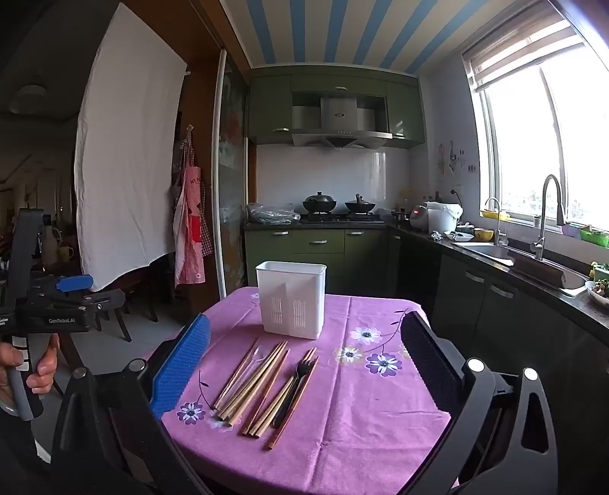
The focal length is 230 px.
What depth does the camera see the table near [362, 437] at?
~9.4 inches
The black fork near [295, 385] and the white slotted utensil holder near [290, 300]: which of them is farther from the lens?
the white slotted utensil holder
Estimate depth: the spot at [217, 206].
~55.3 inches
